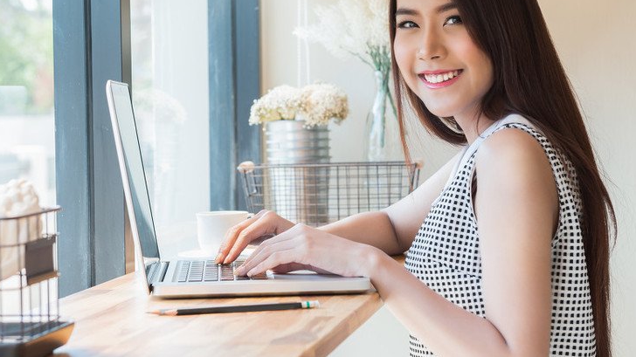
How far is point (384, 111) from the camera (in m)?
2.439
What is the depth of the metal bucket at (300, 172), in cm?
225.4
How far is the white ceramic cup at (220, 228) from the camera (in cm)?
191.7
